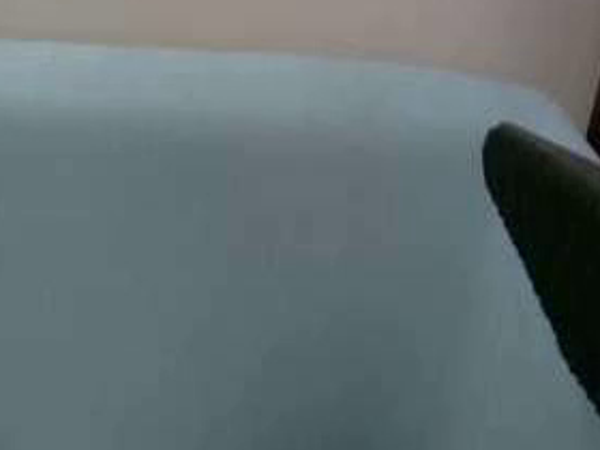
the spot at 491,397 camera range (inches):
33.6
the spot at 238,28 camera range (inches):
27.3
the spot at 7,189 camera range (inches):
24.5
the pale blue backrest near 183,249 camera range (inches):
27.6
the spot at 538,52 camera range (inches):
33.9
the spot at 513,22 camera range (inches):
32.9
